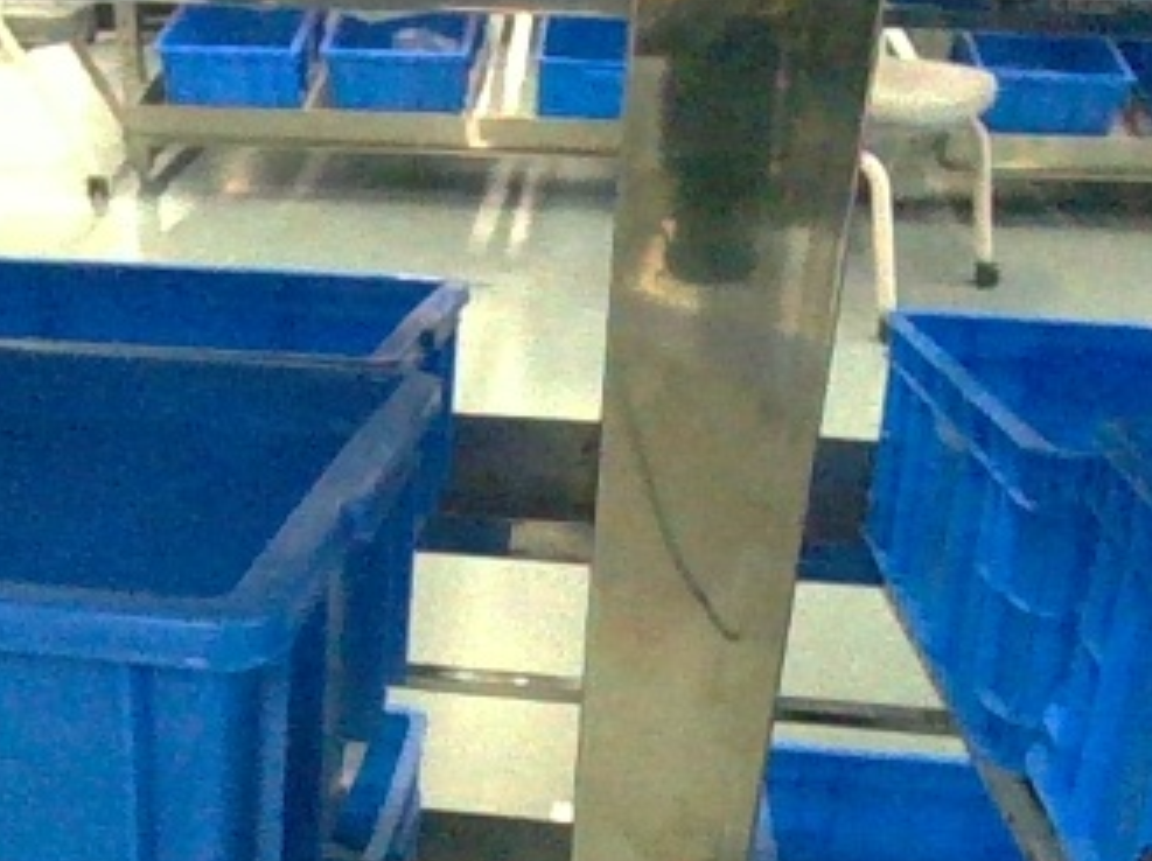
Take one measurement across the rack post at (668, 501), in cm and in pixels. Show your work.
Actual size ≈ 3.8 cm
Edges: (596, 490), (800, 523)
Size in the image = √((800 − 596)² + (523 − 490)²) = 207 px
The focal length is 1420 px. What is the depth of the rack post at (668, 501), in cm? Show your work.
Distance from the camera = focal length × actual size ÷ size in the image = 1420 × 3.8 ÷ 207 = 26.1 cm
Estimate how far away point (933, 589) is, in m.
0.808
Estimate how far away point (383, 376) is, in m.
0.703
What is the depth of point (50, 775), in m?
0.413
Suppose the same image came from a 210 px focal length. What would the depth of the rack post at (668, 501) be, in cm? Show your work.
Distance from the camera = focal length × actual size ÷ size in the image = 210 × 3.8 ÷ 207 = 3.9 cm
